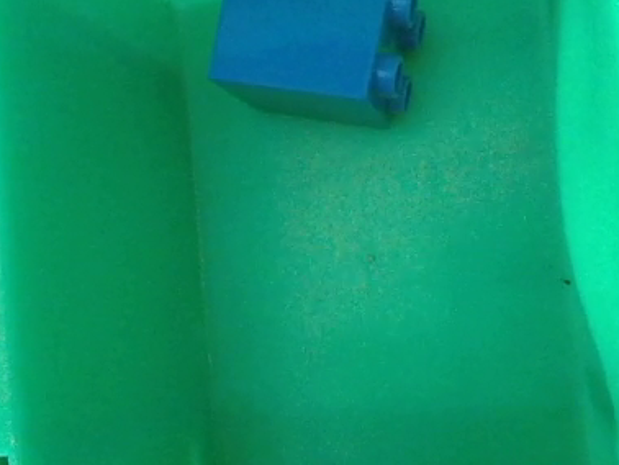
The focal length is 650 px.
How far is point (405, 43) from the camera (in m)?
0.154
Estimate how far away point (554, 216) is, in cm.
15.4
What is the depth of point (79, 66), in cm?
13.2
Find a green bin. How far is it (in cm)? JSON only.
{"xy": [305, 339], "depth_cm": 17.3}
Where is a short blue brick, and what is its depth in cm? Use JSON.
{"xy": [320, 25], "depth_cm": 13.9}
